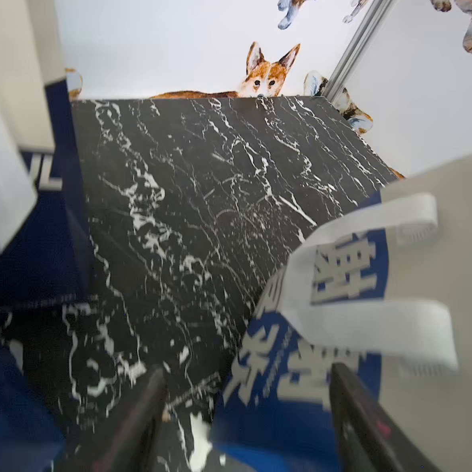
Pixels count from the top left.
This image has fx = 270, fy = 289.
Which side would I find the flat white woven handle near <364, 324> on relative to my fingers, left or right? I'm going with right.
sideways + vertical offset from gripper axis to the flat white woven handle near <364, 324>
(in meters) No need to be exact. You'd move 0.07 m to the right and 0.03 m down.
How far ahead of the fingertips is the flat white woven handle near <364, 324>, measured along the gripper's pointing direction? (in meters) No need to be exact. It's 0.05 m.
